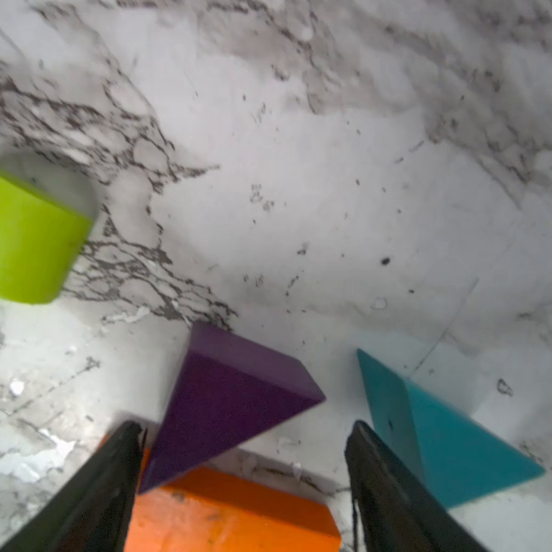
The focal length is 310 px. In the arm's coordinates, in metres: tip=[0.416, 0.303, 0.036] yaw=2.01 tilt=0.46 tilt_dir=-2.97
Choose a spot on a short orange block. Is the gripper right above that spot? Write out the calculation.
Short orange block: pixel (236, 512)
Going straight down, the gripper lands at: (243, 416)
Error right in the picture ~ -0.002 m
Error up in the picture ~ -0.026 m
Picture right, in the arm's axes = (cos(yaw), sin(yaw)) = (cos(2.01), sin(2.01)) = (-0.425, 0.905)
Picture up, in the arm's axes = (-sin(yaw), cos(yaw)) = (-0.905, -0.425)
Move = error right * picture right + error up * picture up = -0.002 * (-0.425, 0.905) + (-0.026) * (-0.905, -0.425) = (0.024, 0.009) m
Target = tip + move = (0.416, 0.303) + (0.024, 0.009) = (0.440, 0.312) m
Distance to move = sqrt(0.024**2 + 0.009**2) = 0.026 m
Lined up (within 0.02 m)? 0.026 >= 0.02, so no
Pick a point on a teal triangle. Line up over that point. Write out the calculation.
Teal triangle: pixel (437, 439)
Going straight down, the gripper lands at: (243, 416)
Error right in the picture ~ 0.054 m
Error up in the picture ~ 0.005 m, ignoring height (the point only appears below the landing spot because of the viewpoint)
Picture right, in the arm's axes = (cos(yaw), sin(yaw)) = (cos(2.01), sin(2.01)) = (-0.425, 0.905)
Picture up, in the arm's axes = (-sin(yaw), cos(yaw)) = (-0.905, -0.425)
Move = error right * picture right + error up * picture up = 0.054 * (-0.425, 0.905) + 0.005 * (-0.905, -0.425) = (-0.027, 0.047) m
Target = tip + move = (0.416, 0.303) + (-0.027, 0.047) = (0.389, 0.350) m
Distance to move = sqrt((-0.027)**2 + 0.047**2) = 0.054 m
Already lined up (within 0.02 m)? 0.054 >= 0.02, so no
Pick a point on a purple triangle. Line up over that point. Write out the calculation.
Purple triangle: pixel (226, 397)
Going straight down, the gripper lands at: (243, 416)
Error right in the picture ~ -0.007 m
Error up in the picture ~ 0.018 m
Picture right, in the arm's axes = (cos(yaw), sin(yaw)) = (cos(2.01), sin(2.01)) = (-0.425, 0.905)
Picture up, in the arm's axes = (-sin(yaw), cos(yaw)) = (-0.905, -0.425)
Move = error right * picture right + error up * picture up = -0.007 * (-0.425, 0.905) + 0.018 * (-0.905, -0.425) = (-0.013, -0.014) m
Target = tip + move = (0.416, 0.303) + (-0.013, -0.014) = (0.403, 0.289) m
Distance to move = sqrt((-0.013)**2 + (-0.014)**2) = 0.019 m
Already lined up (within 0.02 m)? 0.019 < 0.02, so yes
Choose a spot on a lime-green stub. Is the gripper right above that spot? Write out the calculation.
Lime-green stub: pixel (12, 234)
Going straight down, the gripper lands at: (243, 416)
Error right in the picture ~ -0.067 m
Error up in the picture ~ 0.060 m
Picture right, in the arm's axes = (cos(yaw), sin(yaw)) = (cos(2.01), sin(2.01)) = (-0.425, 0.905)
Picture up, in the arm's axes = (-sin(yaw), cos(yaw)) = (-0.905, -0.425)
Move = error right * picture right + error up * picture up = -0.067 * (-0.425, 0.905) + 0.060 * (-0.905, -0.425) = (-0.026, -0.086) m
Target = tip + move = (0.416, 0.303) + (-0.026, -0.086) = (0.390, 0.217) m
Distance to move = sqrt((-0.026)**2 + (-0.086)**2) = 0.090 m
Lined up (within 0.02 m)? 0.090 >= 0.02, so no
